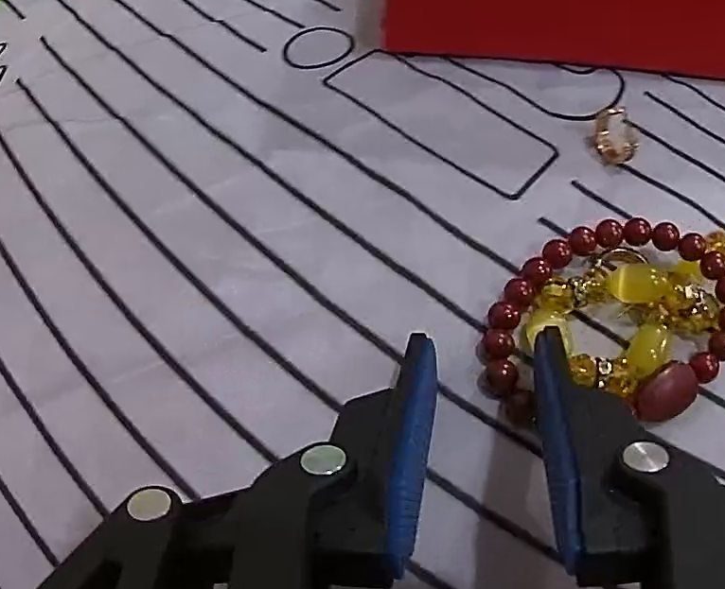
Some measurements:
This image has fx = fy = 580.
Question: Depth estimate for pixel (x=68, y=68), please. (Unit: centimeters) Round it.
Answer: approximately 19 cm

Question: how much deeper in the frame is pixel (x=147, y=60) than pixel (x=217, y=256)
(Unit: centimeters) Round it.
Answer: approximately 4 cm

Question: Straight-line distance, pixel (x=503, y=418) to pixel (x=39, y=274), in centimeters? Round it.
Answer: approximately 13 cm

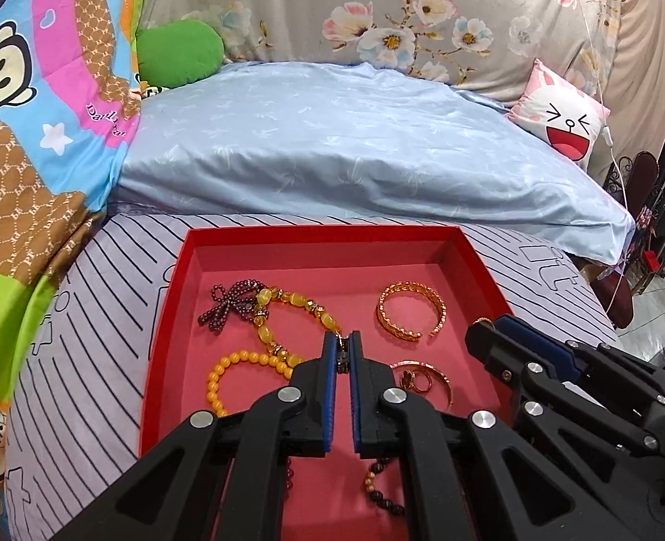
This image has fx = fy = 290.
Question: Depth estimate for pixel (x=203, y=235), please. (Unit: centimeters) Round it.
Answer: approximately 21 cm

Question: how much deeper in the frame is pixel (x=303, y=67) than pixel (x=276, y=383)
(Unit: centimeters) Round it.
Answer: approximately 63 cm

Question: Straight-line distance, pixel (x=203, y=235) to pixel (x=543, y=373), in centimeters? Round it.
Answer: approximately 24 cm

